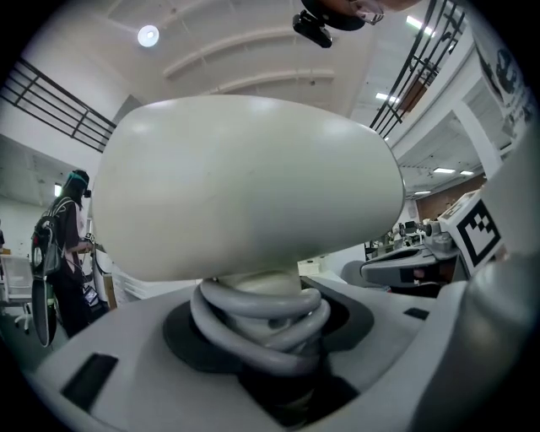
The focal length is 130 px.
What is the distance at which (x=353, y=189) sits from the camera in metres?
0.06

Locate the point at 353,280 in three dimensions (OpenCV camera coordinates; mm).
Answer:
(765, 595, 964)

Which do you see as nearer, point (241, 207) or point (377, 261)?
point (241, 207)

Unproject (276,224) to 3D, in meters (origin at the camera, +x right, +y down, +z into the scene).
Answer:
(0.003, 0.004, 0.058)

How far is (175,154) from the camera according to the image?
45mm

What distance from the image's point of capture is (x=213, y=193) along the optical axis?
0.05 metres

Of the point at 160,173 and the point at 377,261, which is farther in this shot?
the point at 377,261

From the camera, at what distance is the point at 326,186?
0.06 meters

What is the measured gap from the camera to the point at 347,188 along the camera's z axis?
0.204 ft

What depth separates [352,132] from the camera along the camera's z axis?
0.07m

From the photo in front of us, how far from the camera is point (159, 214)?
0.04m

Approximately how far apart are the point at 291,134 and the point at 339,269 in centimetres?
136.8

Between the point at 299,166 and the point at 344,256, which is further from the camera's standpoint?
the point at 344,256

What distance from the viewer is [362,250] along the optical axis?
1100mm

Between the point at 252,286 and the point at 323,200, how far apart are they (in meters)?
0.06

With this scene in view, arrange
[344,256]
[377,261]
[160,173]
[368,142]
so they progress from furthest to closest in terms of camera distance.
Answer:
1. [344,256]
2. [377,261]
3. [368,142]
4. [160,173]

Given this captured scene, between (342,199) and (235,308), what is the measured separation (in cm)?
8.1

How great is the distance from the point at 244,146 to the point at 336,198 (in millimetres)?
52

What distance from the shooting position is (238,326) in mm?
60

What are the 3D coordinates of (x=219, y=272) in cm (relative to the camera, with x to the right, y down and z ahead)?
(-2.6, 3.0, 6.1)

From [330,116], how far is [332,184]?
0.04m

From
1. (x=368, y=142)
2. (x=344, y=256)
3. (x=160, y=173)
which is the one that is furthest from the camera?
(x=344, y=256)

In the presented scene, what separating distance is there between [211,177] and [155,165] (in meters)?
0.03
